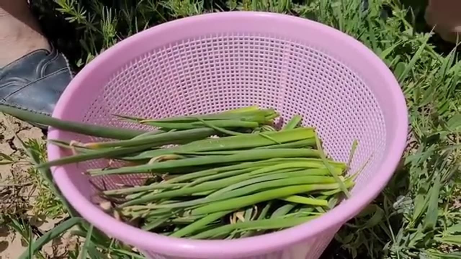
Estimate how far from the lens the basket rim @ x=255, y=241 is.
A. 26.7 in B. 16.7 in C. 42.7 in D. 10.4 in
C. 42.7 in
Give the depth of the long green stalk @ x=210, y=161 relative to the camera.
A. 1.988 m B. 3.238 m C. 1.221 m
C. 1.221 m
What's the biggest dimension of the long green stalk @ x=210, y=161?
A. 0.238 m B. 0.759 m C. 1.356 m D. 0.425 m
A. 0.238 m
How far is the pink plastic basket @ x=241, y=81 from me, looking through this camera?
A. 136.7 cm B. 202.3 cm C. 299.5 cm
A. 136.7 cm
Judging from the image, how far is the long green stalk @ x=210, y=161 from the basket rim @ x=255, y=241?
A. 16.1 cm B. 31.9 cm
A. 16.1 cm
